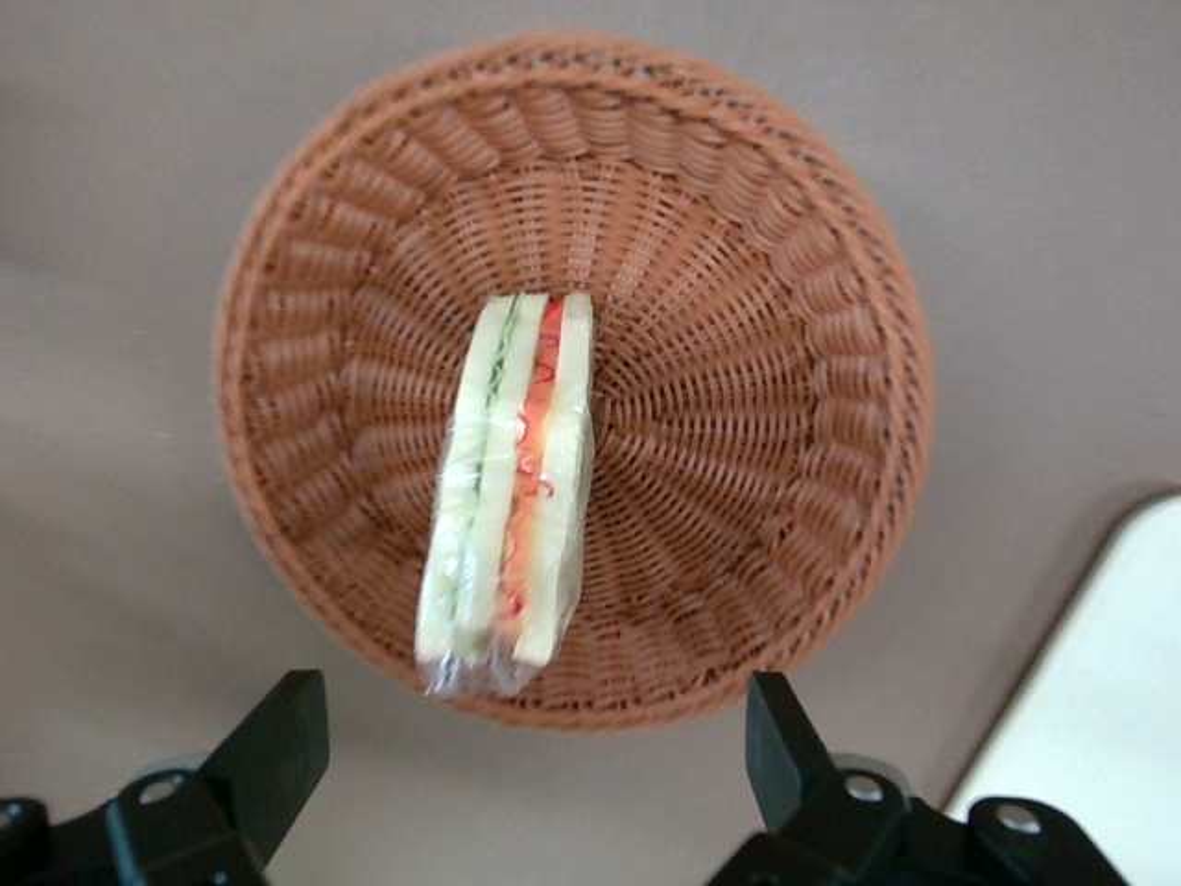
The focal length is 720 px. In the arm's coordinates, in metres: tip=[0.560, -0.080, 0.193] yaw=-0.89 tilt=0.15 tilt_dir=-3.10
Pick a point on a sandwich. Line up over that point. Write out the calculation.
Sandwich: at (508, 488)
Spot straight below the gripper: (596, 478)
Offset right in the image: about -0.029 m
Offset up in the image: about 0.010 m
Image right, in the arm's axes = (cos(yaw), sin(yaw)) = (cos(-0.89), sin(-0.89)) = (0.629, -0.777)
Image up, in the arm's axes = (-sin(yaw), cos(yaw)) = (0.777, 0.629)
Move = offset right * image right + offset up * image up = -0.029 * (0.629, -0.777) + 0.010 * (0.777, 0.629) = (-0.010, 0.029) m
New position = tip + move = (0.560, -0.080) + (-0.010, 0.029) = (0.550, -0.051) m
Length of the move = sqrt((-0.010)^2 + 0.029^2) = 0.031 m
Already lined up (within 0.02 m)? 0.031 >= 0.02, so no
